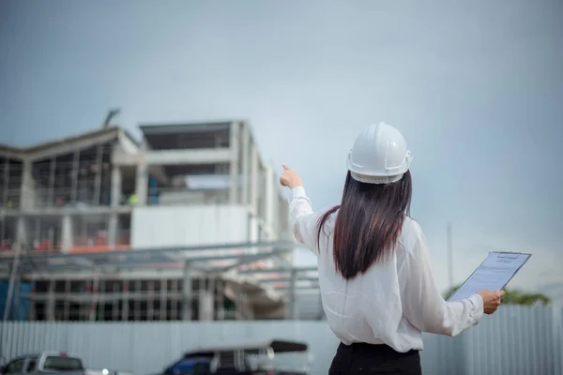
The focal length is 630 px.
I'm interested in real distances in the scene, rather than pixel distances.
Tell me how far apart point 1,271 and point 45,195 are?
8947 mm

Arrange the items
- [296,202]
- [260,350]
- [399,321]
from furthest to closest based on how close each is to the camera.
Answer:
[260,350]
[296,202]
[399,321]

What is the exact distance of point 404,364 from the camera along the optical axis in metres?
1.82

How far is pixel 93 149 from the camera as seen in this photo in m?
30.6

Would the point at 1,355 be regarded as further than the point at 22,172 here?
No

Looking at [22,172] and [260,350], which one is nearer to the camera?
[260,350]

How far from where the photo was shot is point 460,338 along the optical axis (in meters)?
9.46

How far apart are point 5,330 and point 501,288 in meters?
12.4

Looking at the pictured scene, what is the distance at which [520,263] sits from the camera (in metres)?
1.87

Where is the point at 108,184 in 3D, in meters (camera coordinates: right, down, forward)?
(-8.45, -0.16, 30.80)

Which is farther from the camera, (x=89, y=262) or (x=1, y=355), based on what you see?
(x=89, y=262)

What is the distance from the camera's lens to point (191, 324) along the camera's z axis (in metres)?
15.7

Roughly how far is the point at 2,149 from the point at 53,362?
20624 mm

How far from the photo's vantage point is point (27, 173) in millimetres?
30297

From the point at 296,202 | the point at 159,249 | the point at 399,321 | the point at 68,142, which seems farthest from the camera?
the point at 68,142

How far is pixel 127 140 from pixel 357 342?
100ft

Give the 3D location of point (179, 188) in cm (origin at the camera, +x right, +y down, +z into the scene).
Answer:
(-493, 7, 3056)

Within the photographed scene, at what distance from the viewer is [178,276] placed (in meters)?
28.6

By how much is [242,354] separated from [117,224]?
2022 centimetres

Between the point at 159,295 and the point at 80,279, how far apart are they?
3.76m

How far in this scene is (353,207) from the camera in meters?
1.93

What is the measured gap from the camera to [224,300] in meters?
29.7

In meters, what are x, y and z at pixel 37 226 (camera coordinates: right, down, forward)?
(-11.71, 1.87, 30.22)
